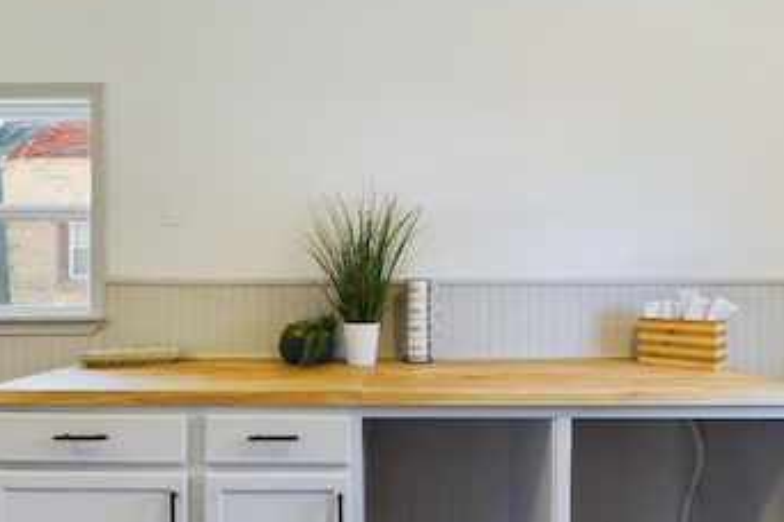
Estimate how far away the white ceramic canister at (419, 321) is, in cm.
205.7
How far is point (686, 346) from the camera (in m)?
1.949
